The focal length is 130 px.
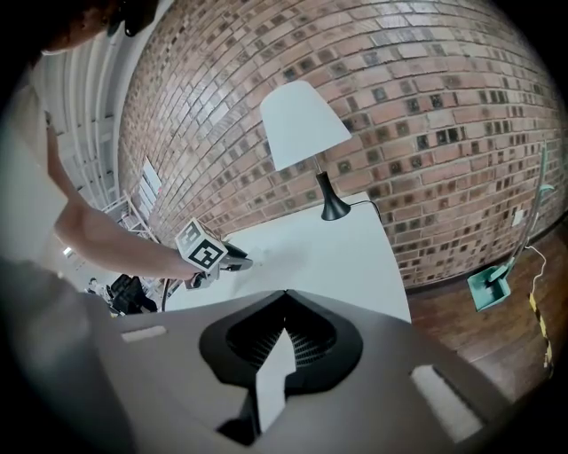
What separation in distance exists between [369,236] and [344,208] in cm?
13.9

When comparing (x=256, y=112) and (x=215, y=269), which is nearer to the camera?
(x=215, y=269)

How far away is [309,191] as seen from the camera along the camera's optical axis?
0.514 metres

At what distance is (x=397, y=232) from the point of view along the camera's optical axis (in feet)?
1.539

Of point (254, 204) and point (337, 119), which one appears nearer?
point (337, 119)

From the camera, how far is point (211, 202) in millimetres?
738

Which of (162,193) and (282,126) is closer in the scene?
(282,126)

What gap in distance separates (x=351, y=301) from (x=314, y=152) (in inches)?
10.58

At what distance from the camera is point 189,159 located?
0.611 metres

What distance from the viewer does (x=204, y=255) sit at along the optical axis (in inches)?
9.06

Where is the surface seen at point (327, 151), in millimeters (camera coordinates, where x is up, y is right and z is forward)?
(252, 144, 409)

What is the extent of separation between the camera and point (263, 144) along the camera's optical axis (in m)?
0.464

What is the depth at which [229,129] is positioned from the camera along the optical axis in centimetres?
46.3

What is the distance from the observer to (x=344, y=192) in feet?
1.531

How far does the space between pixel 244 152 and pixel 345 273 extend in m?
0.556

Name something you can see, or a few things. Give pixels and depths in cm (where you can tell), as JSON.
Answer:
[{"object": "table", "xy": [337, 249], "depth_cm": 27.8}, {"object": "green dustpan", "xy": [489, 285]}, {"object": "brick wall", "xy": [425, 107]}]

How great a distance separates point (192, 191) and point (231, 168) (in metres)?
0.391

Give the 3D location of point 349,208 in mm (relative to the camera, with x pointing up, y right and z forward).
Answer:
(50, 193, 382)
